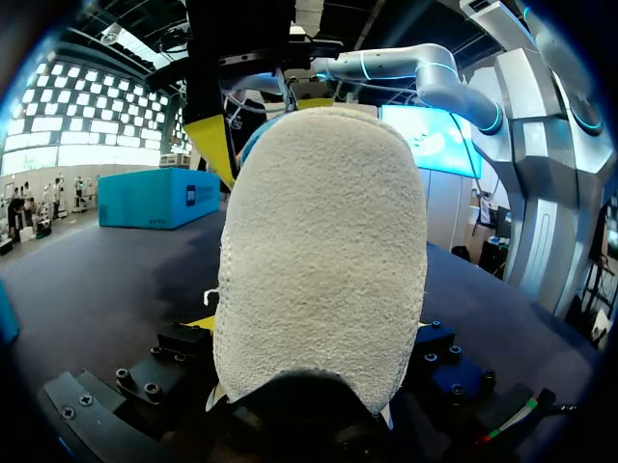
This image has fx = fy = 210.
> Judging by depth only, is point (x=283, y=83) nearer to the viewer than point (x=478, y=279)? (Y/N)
Y.
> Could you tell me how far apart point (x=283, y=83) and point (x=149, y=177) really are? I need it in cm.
42.7 centimeters.
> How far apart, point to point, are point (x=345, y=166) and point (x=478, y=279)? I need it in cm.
35.0 centimeters.
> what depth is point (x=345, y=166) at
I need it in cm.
5.1 centimeters.
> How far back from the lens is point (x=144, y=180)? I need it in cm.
34.9 centimeters.
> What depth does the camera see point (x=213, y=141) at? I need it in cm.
7.9 centimeters.
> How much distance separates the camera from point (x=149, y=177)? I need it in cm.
34.8 centimeters.
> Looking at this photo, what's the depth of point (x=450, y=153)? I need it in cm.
141.1 centimeters.
